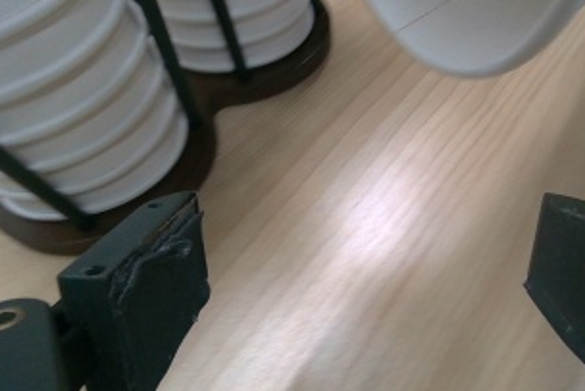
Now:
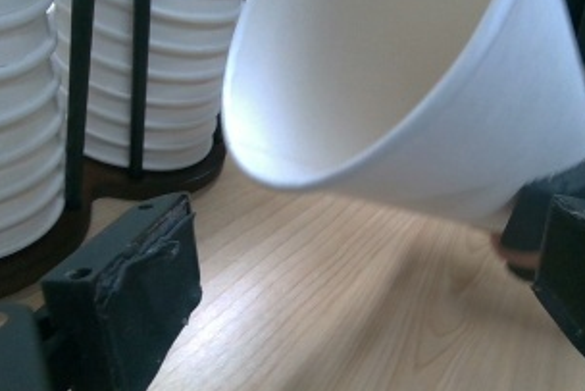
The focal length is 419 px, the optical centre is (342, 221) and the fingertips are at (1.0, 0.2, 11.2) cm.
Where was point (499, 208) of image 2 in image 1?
out of view
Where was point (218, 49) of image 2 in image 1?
out of view
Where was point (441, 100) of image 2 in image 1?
out of view
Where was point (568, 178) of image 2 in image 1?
out of view
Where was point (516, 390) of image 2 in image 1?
out of view
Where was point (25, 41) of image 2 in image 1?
out of view
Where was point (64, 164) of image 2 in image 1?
[169, 82]
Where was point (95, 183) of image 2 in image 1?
[208, 96]
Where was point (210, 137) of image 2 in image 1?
[308, 8]
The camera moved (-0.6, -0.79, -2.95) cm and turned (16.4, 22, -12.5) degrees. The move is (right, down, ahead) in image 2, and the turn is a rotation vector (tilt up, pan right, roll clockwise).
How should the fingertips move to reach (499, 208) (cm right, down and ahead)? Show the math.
Same point in image 1: out of view, so can't triangulate
Depth by eye ≈ 13.5 cm
Right of the camera = (x - centre x) * depth / focal length = (499 - 342) * 13.5 / 419 = 5.1 cm
Down from the camera = (y - centre y) * depth / focal length = (208 - 221) * 13.5 / 419 = -0.4 cm
Offset = (right, down, depth) - fingertips = (5.1, -0.4, 13.5) - (1.0, 0.2, 11.2) = (4.1, -0.6, 2.3) cm
Would closing now pinch that exact spot? no
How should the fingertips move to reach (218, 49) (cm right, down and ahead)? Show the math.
Same point in image 1: out of view, so can't triangulate
Depth by eye ≈ 20.8 cm
Right of the camera = (x - centre x) * depth / focal length = (218 - 342) * 20.8 / 419 = -6.2 cm
Down from the camera = (y - centre y) * depth / focal length = (49 - 221) * 20.8 / 419 = -8.5 cm
Offset = (right, down, depth) - fingertips = (-6.2, -8.5, 20.8) - (1.0, 0.2, 11.2) = (-7.2, -8.7, 9.6) cm
Would closing now pinch that exact spot? no
